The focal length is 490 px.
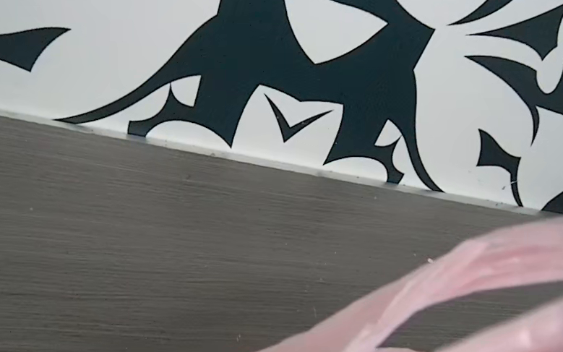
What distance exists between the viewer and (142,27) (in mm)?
483

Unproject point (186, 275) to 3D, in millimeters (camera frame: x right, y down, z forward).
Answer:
(-83, 82, 414)

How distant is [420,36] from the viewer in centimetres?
54.9

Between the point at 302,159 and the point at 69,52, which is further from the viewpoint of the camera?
the point at 302,159

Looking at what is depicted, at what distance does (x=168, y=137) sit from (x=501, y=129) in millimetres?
426

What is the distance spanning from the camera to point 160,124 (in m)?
0.548

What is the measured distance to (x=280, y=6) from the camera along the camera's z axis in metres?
0.499

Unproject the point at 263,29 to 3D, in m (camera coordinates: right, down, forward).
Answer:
(-0.019, -0.136, 0.509)

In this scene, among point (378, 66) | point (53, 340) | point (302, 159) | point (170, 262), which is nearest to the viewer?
point (53, 340)

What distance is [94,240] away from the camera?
407mm

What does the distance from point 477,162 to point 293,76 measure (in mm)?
301

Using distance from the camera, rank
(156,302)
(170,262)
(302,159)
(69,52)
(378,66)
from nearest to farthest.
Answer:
(156,302) → (170,262) → (69,52) → (378,66) → (302,159)

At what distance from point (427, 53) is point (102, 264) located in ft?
1.321

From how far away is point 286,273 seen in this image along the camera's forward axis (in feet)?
1.505

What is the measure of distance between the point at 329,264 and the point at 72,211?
24.9cm

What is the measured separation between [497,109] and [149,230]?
45.4 cm

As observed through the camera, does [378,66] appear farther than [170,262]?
Yes

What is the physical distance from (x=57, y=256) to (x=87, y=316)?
0.059 m

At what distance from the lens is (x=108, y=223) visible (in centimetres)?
42.4

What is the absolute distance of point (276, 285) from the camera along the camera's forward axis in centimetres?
44.5

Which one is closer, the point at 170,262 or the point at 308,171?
the point at 170,262

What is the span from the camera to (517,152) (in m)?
0.683

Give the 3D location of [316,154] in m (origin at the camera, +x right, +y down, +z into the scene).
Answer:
(0.044, -0.023, 0.616)
